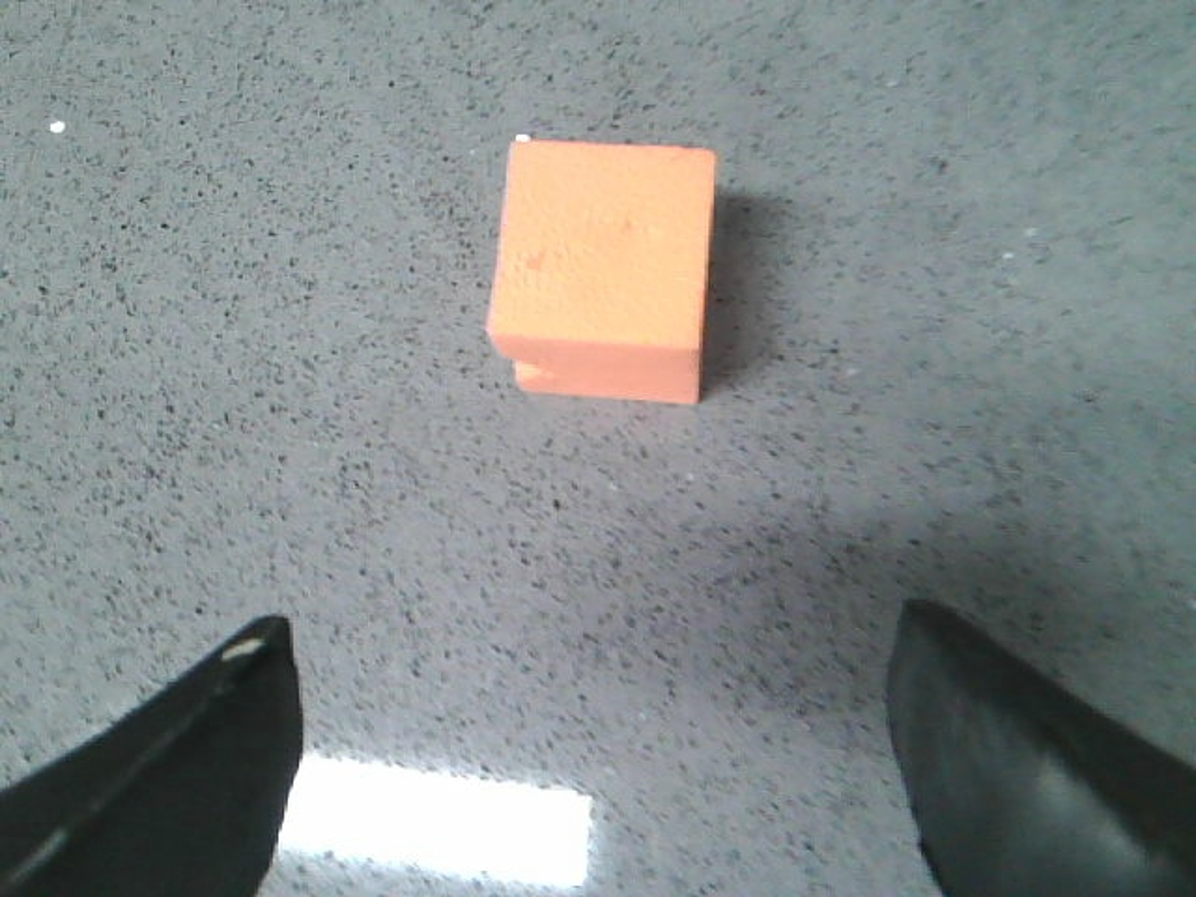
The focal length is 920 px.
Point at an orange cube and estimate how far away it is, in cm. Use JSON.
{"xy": [604, 243], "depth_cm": 25.7}
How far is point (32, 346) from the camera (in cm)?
33.2
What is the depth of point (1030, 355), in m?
0.298
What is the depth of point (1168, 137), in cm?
31.2
